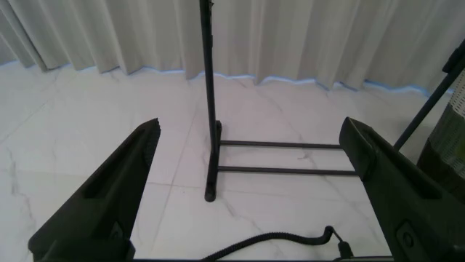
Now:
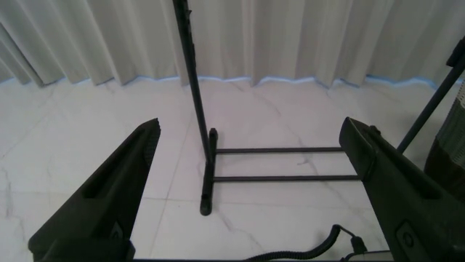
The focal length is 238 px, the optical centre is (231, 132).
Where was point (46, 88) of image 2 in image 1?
[49, 73]
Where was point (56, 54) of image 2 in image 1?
[63, 39]
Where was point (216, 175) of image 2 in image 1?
[220, 164]
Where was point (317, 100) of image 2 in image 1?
[318, 101]
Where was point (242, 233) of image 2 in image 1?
[245, 220]
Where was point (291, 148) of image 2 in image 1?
[292, 144]
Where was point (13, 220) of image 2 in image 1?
[18, 198]
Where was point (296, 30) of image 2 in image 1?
[302, 33]
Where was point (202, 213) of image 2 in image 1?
[206, 199]
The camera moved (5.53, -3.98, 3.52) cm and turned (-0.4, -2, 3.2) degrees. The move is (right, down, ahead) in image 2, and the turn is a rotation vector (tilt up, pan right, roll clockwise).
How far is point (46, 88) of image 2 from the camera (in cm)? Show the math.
In image 1: (49, 73)
Lens distortion: too large to triangulate
Depth by eye ≈ 140.4 cm
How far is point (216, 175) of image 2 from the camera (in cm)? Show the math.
In image 1: (220, 164)
Lens distortion: small
With the camera's turn undone = (220, 164) rotated by (0.4, 2, -3.2) degrees = (230, 163)
Parallax in x = 230 - 216 = 14 px
Pixels from centre = 230 - 231 = -1 px
Depth = (focal length · move right - pixels from centre · move ahead) / parallax = (238 · 5.53 - (-1) · 3.52) / 14 = (1316.14 - (-3.52)) / 14 = 1319.66 / 14 = 94.3 cm
